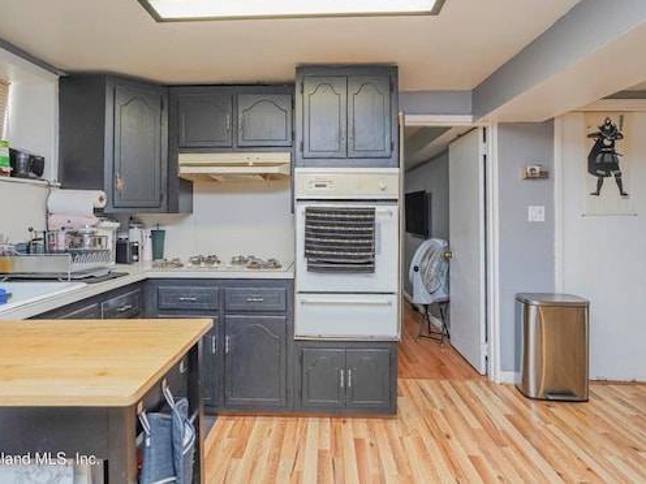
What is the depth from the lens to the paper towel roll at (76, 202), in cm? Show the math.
Edges: (47, 201), (106, 204)
Real span across the line of sight: about 38.1 cm
Apparent span = sqrt((106 - 47)^2 + (204 - 201)^2) = 59 px
Focal length: about 430 px
Depth = focal length * real span / apparent span = 430 * 38.1 / 59 = 277.7 cm
